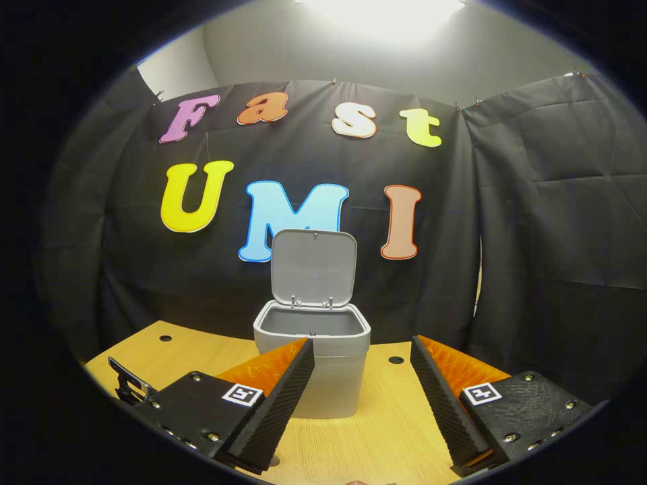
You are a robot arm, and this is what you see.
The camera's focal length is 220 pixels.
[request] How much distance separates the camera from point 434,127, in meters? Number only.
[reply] 0.74
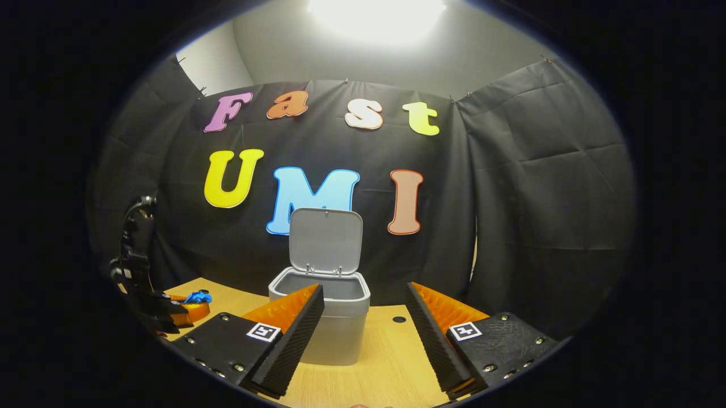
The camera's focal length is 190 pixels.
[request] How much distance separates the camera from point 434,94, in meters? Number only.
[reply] 0.85
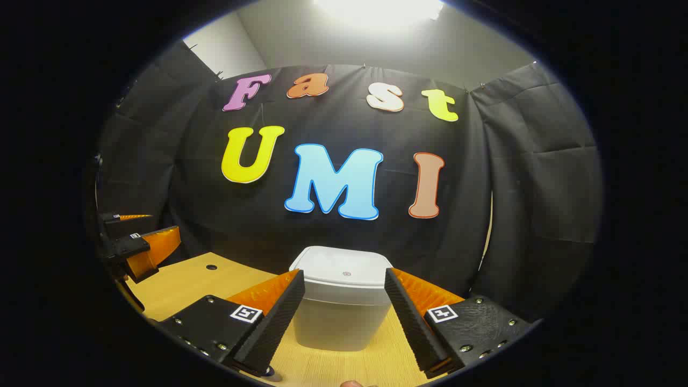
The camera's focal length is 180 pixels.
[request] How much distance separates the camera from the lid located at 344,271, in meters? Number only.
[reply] 0.27
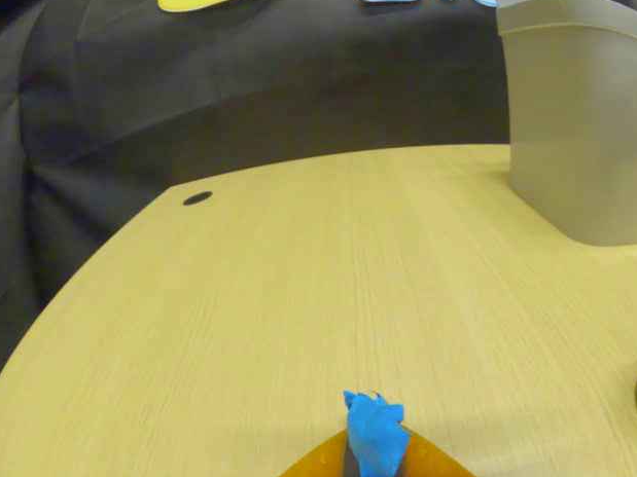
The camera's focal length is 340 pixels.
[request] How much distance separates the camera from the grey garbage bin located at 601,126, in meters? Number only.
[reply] 0.20
